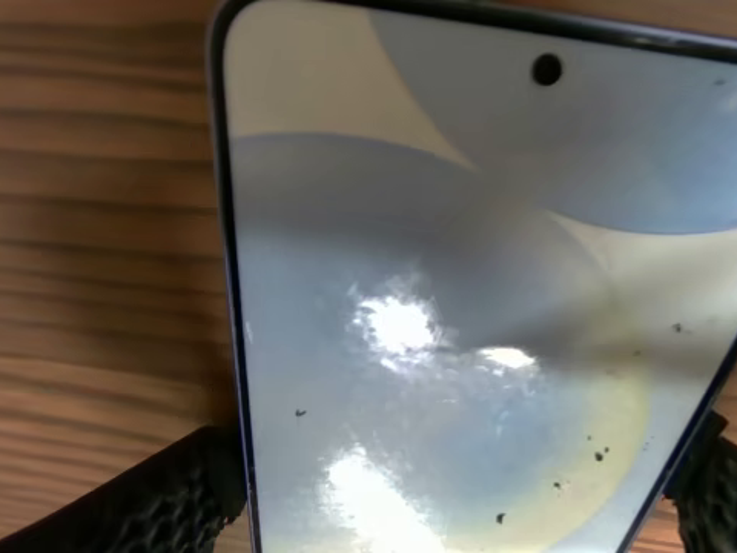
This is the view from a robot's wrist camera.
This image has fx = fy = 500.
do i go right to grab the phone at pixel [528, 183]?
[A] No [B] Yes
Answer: B
